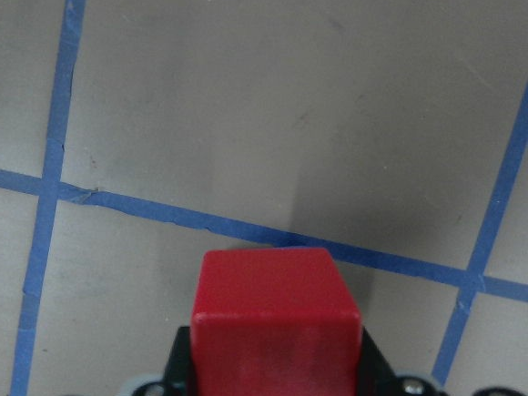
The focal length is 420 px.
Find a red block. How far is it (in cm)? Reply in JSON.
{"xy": [276, 328], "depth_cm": 12.3}
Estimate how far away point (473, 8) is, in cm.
20.9
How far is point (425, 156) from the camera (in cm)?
22.2
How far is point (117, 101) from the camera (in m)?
0.22
